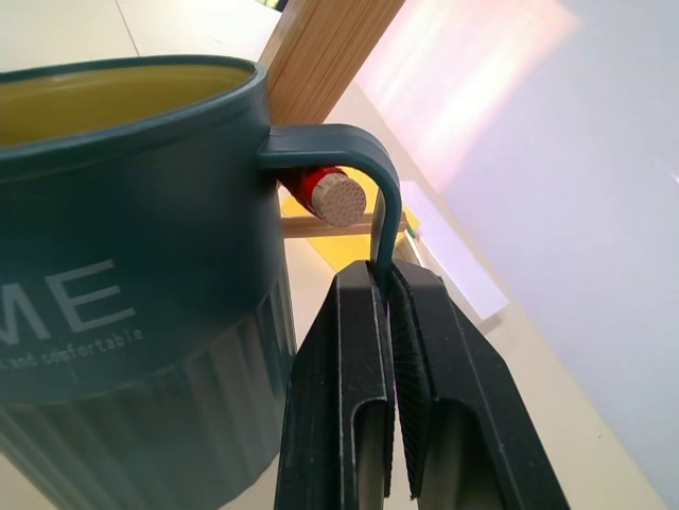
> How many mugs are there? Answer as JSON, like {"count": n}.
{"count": 1}
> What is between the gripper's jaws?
The handle of the dark teal mug is between the gripper's jaws.
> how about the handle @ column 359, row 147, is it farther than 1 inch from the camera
Yes
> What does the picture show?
A black gripper holds the handle of a dark teal mug with a yellow inside, with a red item with a tan end, a wooden piece and something yellow on a pale surface behind it.
